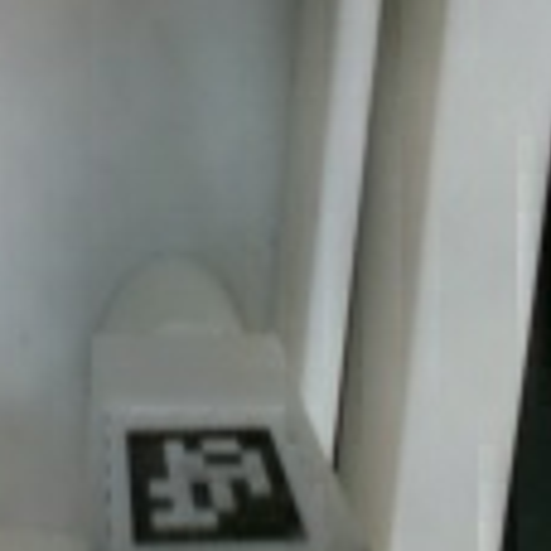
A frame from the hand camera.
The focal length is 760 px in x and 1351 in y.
What's the depth to the spot at (x=21, y=50)? Give it in cm.

13.8 cm

Distance from camera to the spot at (x=244, y=364): does it exceed 20 cm? Return a boolean.

false

What's the difference between how far the spot at (x=534, y=538) is and how far the spot at (x=79, y=500) is from the camera? Give it in cm.

2.6 cm

I'd like the distance from the camera to the spot at (x=461, y=509). Give it in cm.

14.1 cm

how far away is the spot at (x=389, y=480) from the spot at (x=21, y=50)
Give it in cm.

8.0 cm

What's the distance between the spot at (x=461, y=509) and the spot at (x=244, y=364)? Give it in cm.

4.7 cm

Could you estimate how far the spot at (x=74, y=84) is from the camera? Give it in cm.

14.1 cm

